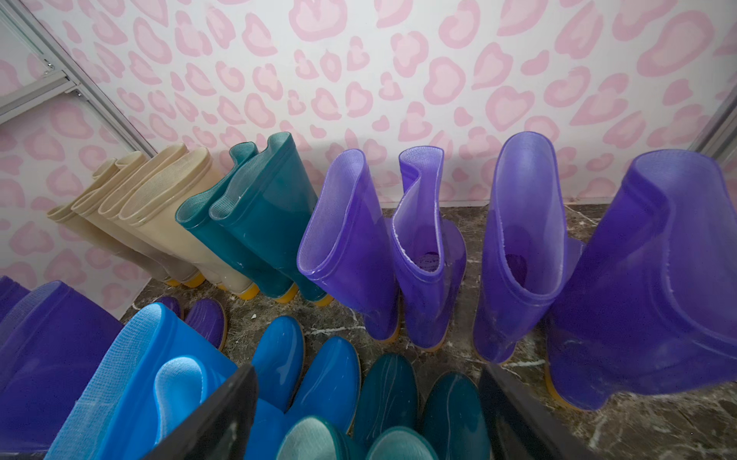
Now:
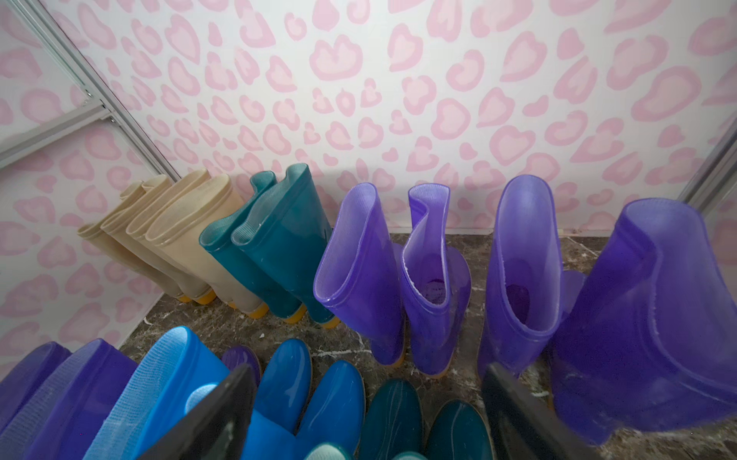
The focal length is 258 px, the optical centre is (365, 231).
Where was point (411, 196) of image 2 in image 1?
[402, 160]
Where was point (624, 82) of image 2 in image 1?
[632, 31]
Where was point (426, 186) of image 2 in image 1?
[418, 149]
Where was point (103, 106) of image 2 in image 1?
[66, 78]
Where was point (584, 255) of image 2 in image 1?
[582, 223]
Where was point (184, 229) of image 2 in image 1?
[161, 207]
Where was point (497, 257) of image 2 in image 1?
[495, 218]
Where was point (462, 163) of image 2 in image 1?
[457, 130]
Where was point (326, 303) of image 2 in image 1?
[311, 275]
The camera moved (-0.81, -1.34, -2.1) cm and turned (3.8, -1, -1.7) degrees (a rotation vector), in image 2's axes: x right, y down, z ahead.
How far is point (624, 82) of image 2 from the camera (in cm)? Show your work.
Same point in image 1: (632, 31)
Lens distortion: small, but non-square pixels can throw off triangulation
Depth ≈ 37.9 cm
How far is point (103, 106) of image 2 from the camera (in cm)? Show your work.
Same point in image 1: (66, 78)
Lens distortion: small, but non-square pixels can throw off triangulation
Depth ≈ 61.5 cm
